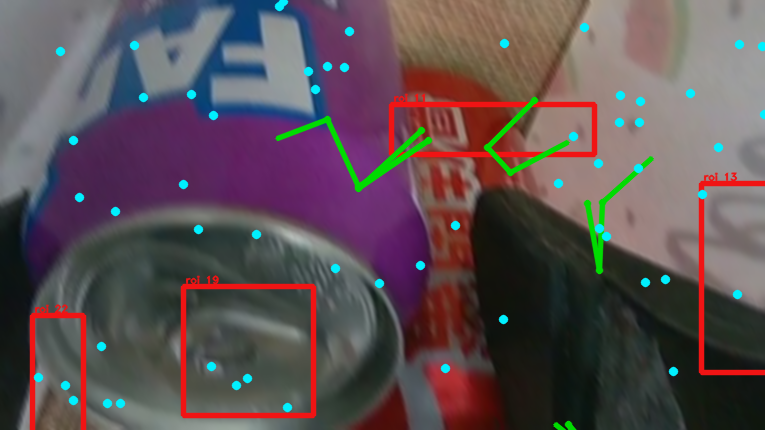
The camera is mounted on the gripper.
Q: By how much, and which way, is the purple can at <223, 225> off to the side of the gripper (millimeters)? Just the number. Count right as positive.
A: -4
